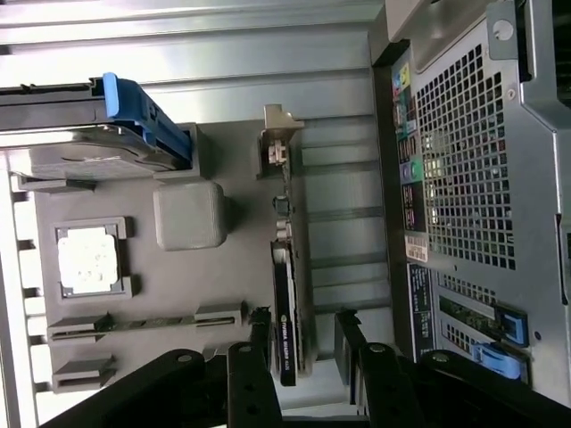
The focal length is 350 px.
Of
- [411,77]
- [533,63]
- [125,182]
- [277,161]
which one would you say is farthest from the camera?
[125,182]

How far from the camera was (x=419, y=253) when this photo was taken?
259mm

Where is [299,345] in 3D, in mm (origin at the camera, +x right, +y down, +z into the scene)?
(9, 79, 217)

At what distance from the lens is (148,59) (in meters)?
0.286

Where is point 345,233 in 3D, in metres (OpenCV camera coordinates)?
(0.051, 0.012, 0.295)

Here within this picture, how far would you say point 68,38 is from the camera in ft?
0.931

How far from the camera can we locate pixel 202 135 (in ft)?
0.862

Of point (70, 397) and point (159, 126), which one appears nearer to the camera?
point (159, 126)

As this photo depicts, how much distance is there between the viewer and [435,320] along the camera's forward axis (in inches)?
10.01

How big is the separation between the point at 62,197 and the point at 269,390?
27.1 cm

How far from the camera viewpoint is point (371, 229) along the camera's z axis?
0.969 ft

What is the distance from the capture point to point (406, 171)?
0.269 m

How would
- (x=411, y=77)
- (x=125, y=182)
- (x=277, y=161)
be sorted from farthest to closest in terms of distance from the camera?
(x=125, y=182), (x=411, y=77), (x=277, y=161)

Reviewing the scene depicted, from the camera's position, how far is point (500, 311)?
6.70 inches

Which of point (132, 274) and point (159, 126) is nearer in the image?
point (159, 126)

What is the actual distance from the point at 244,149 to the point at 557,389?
0.788ft

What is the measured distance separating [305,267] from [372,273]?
57mm

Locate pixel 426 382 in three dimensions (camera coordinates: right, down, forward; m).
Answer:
(0.039, 0.045, 0.095)

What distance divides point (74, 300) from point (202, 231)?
0.613 feet

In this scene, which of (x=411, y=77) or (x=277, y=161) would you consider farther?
(x=411, y=77)

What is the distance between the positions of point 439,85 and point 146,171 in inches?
7.75

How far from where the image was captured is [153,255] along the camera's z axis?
286 millimetres
